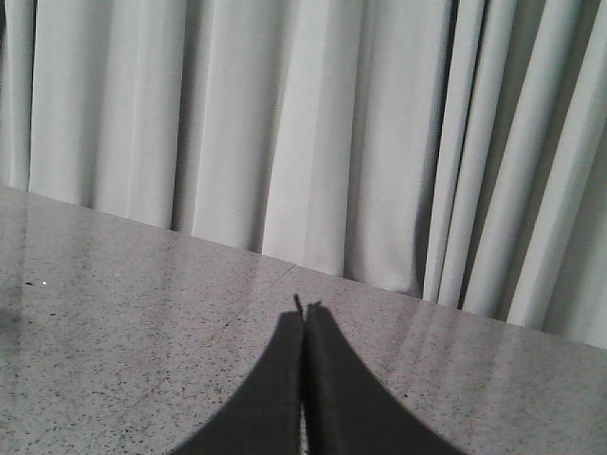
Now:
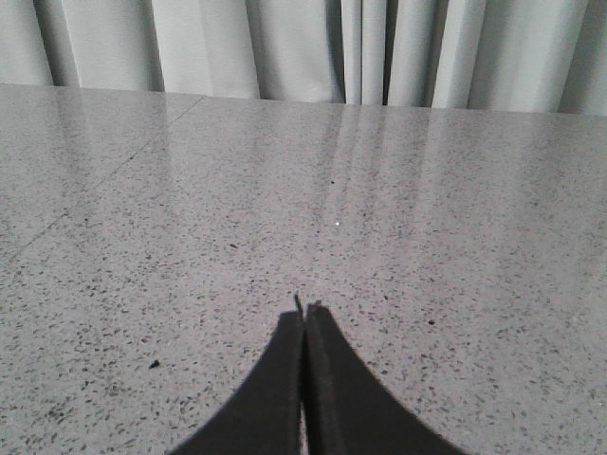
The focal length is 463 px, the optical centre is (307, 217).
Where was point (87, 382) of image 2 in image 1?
out of view
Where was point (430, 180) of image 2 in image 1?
[502, 416]
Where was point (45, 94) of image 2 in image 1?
[164, 238]
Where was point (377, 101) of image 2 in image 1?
[452, 304]
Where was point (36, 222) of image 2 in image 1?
[142, 381]
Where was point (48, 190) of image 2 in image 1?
[156, 346]
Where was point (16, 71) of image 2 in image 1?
[145, 212]
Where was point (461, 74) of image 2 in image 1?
[539, 296]
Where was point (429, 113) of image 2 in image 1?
[504, 328]
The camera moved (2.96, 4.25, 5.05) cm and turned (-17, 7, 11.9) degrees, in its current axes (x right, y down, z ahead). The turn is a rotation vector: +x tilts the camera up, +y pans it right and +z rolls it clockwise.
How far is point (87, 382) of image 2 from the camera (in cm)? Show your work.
Match in image 1: out of view, so can't triangulate
Depth by eye ≈ 19.6 cm
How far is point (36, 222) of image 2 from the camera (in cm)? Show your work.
Match in image 1: (142, 381)
Lens distortion: small
Corrected for the turn = (142, 381) rotated by (17, -7, -11.9) degrees = (113, 277)
Disparity in x = 113 − 36 = 77 px
Pixels from centre = 113 − 307 = -194 px
Depth = (focal length × move right − pixels from centre × move ahead) / disparity = (463 × 2.96 − (-194) × 5.05) / 77 = (1370.48 − (-979.7)) / 77 = 2350.18 / 77 = 30.5 cm
